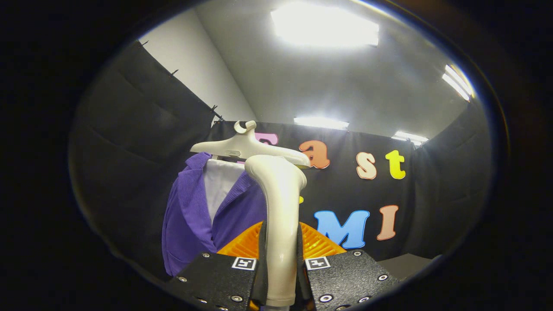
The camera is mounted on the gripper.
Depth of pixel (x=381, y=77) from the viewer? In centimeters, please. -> 140.0 cm
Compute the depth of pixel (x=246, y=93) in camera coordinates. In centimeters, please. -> 263.5 cm
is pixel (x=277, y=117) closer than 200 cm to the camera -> no
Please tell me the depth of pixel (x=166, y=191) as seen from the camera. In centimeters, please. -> 66.4 cm
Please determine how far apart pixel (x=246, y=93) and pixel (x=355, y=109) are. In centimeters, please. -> 231.0 cm
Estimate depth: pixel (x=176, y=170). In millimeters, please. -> 778 mm
